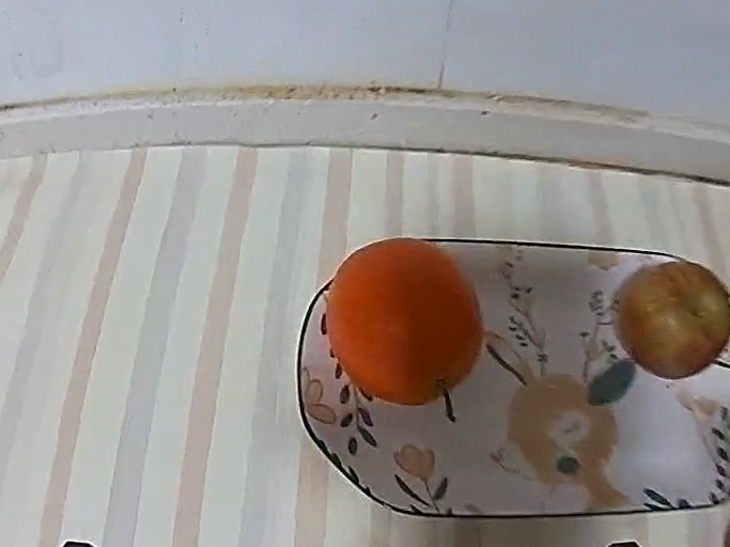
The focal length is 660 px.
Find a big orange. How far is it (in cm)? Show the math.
Pixel: (405, 326)
Endpoints: (373, 245), (434, 398)
Size in pixels = √((434 - 373)² + (398 - 245)²) = 165 px
True size ≈ 7.8 cm
Depth = focal length · true size / size in pixels = 660 · 7.8 / 165 = 31.2 cm
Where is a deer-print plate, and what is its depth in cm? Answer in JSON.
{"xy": [559, 427], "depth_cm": 33.9}
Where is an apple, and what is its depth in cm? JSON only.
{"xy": [672, 311], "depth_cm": 30.2}
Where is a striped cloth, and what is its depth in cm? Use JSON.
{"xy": [66, 345], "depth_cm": 37.0}
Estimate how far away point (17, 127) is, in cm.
40.5
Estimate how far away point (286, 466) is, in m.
0.340
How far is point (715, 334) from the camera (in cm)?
30.0
